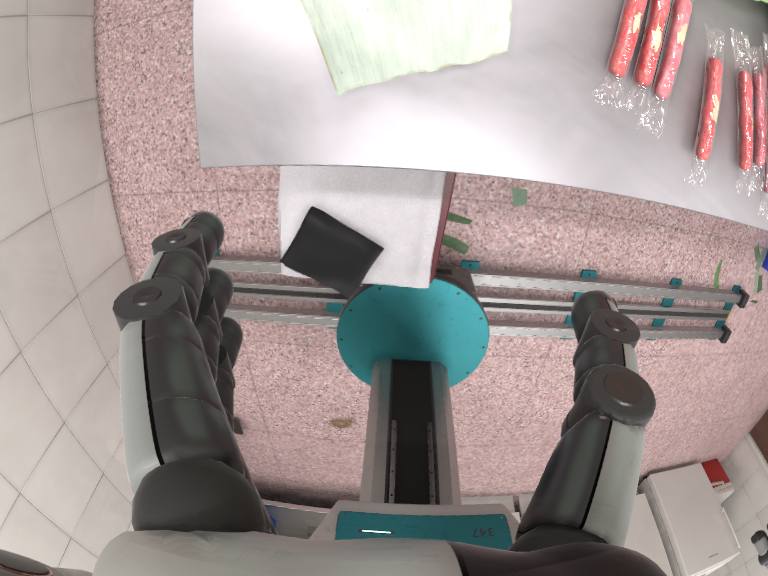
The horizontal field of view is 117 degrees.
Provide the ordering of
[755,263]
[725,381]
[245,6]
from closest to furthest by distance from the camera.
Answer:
[245,6], [755,263], [725,381]

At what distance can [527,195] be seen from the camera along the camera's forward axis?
3.450 feet

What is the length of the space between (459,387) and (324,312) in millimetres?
634

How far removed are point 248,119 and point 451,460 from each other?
2.575 feet

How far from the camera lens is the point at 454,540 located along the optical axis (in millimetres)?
451

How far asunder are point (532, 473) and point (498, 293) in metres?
1.28

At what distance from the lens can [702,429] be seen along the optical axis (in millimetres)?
1690

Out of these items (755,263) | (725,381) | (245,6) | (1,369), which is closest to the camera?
(245,6)

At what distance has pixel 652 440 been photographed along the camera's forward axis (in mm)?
1710

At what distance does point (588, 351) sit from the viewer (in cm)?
10.3

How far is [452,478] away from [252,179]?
98.6 cm

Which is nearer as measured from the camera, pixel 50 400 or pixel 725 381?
pixel 50 400

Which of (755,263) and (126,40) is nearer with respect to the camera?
(126,40)

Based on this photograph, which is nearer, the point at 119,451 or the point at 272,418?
the point at 119,451

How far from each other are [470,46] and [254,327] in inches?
50.92

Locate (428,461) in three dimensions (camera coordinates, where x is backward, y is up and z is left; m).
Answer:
(-0.779, -0.390, -0.100)

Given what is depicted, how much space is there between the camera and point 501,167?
298 millimetres

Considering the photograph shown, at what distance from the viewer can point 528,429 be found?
1.62 meters

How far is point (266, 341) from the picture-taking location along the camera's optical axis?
1.39m

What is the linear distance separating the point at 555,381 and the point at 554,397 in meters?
0.11

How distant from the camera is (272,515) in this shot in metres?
1.85

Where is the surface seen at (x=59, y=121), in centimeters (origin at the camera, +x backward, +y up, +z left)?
(-76.0, 50.9, 99.2)

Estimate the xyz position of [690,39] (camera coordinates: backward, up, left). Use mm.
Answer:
(-210, 232, -286)
